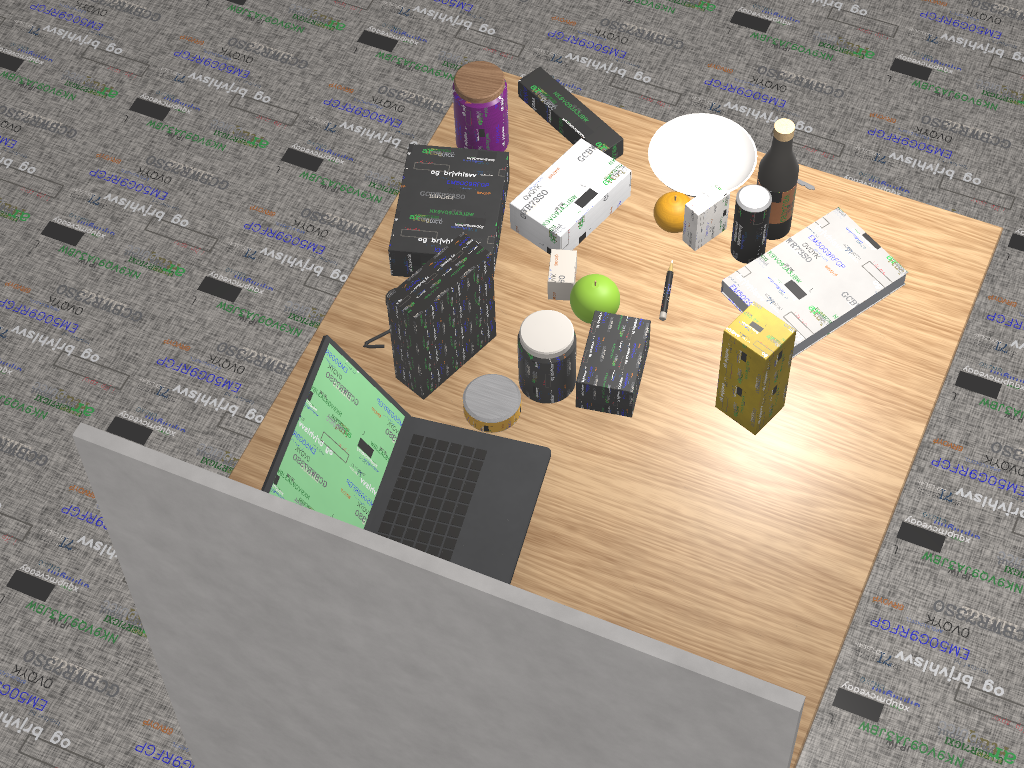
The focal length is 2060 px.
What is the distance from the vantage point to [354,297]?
3131 millimetres

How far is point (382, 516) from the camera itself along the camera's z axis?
290.2 centimetres

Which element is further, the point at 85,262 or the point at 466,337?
the point at 85,262

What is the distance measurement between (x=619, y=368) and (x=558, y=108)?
52.9 centimetres

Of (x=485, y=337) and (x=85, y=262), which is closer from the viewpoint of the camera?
(x=485, y=337)

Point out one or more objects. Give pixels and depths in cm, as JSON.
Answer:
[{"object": "can", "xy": [492, 403], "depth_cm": 297.6}]

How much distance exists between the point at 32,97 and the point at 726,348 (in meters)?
2.11

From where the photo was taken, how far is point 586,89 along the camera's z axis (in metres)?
4.39

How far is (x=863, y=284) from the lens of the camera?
10.128ft

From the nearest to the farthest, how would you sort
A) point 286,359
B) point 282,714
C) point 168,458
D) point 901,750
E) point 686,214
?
point 168,458, point 282,714, point 686,214, point 901,750, point 286,359

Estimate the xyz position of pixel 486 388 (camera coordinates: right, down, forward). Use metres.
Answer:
(-0.037, 0.007, 2.991)

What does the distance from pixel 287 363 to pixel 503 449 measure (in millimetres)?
1142

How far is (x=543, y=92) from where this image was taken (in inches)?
130.01

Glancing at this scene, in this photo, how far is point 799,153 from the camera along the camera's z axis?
4.28 meters

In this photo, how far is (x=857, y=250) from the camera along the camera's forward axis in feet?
10.25

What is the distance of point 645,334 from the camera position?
300.0 cm

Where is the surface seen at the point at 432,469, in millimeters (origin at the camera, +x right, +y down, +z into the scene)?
(-114, 122, 2942)

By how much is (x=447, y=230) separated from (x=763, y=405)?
56.0 cm
